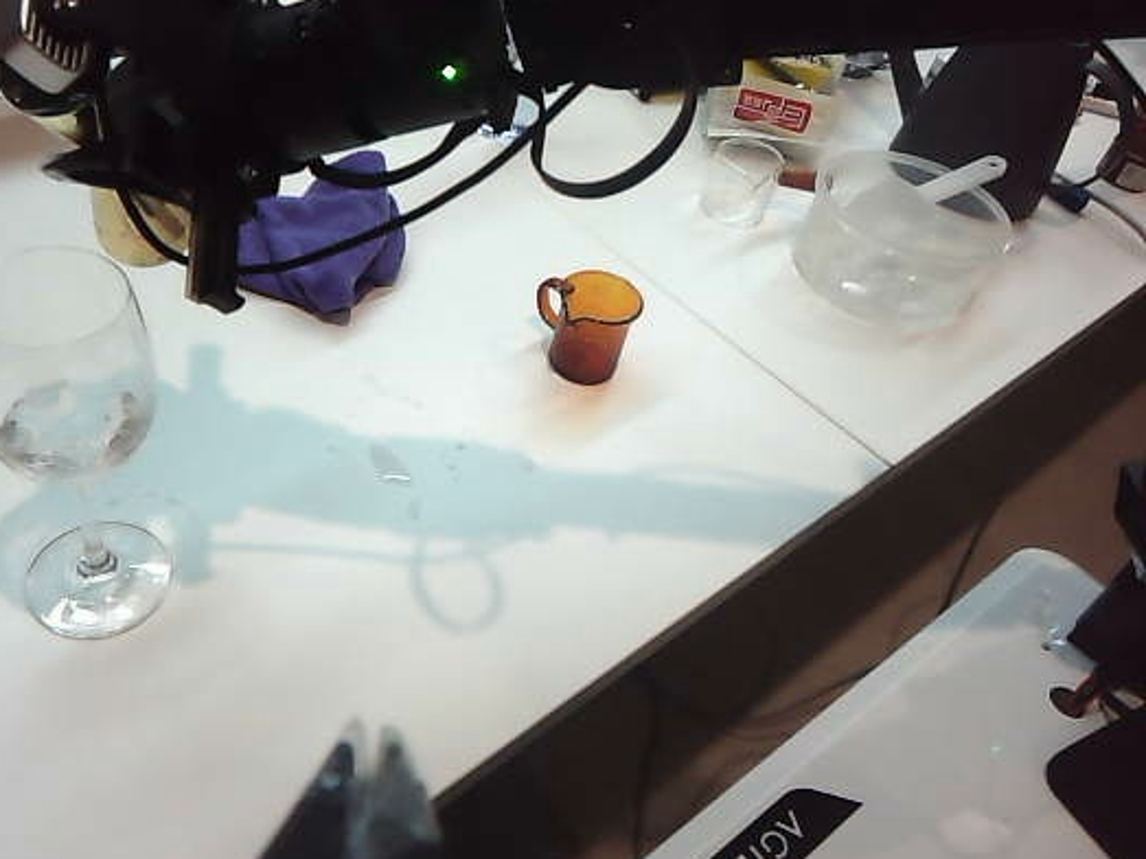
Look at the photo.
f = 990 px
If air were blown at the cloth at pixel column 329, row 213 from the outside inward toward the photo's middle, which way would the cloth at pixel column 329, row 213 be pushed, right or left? Right
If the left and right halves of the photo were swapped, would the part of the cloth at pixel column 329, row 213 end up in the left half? No
